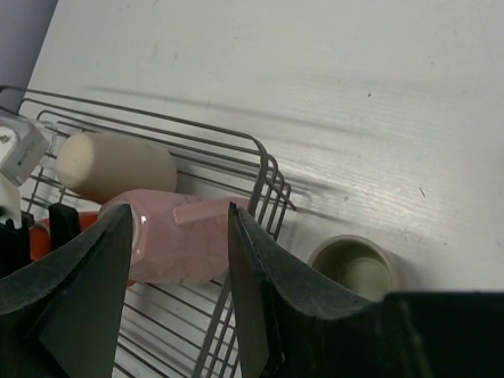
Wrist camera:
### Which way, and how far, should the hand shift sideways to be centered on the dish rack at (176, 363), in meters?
left: 0.013

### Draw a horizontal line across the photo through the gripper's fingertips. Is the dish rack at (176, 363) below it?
yes

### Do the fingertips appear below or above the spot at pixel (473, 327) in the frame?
above

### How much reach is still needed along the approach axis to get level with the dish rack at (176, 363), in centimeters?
4.8

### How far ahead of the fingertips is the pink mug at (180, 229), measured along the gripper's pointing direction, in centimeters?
10.1

